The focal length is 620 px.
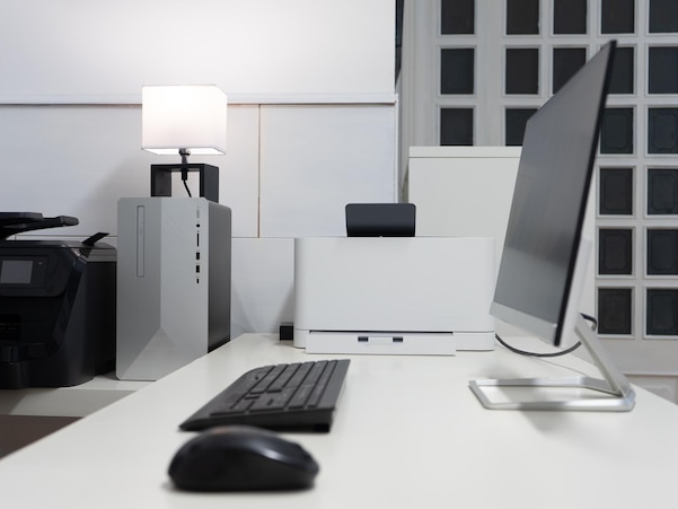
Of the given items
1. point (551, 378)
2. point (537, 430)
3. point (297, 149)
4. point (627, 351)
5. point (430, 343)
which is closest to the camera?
point (537, 430)

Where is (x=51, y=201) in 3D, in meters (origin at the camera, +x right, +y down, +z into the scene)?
(-0.81, -0.15, 1.76)

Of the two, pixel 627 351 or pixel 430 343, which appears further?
pixel 627 351

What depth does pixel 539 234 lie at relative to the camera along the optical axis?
861 millimetres

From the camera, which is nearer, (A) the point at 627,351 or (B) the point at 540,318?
(B) the point at 540,318

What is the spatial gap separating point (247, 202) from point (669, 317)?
1958 millimetres

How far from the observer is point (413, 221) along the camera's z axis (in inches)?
51.8

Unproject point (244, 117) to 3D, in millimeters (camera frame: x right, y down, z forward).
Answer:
(-264, -381, 1737)

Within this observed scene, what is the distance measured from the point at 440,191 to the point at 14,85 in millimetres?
1244

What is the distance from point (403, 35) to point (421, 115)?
0.36 metres

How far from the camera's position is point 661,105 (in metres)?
2.68

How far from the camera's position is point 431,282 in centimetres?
130

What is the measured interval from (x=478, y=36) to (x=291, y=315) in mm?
1640

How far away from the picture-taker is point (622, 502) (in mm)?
497

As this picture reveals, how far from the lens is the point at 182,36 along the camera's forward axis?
5.75 ft

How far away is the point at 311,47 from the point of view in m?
1.74

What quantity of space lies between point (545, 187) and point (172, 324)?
83 centimetres

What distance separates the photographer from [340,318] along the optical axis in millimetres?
1296

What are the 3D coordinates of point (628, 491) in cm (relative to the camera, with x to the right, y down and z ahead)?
(24, 20, 52)

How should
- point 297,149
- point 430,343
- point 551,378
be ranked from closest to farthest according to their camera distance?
point 551,378 < point 430,343 < point 297,149

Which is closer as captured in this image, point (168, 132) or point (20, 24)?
point (168, 132)

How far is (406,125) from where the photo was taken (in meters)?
2.70

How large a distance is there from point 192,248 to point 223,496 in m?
0.87
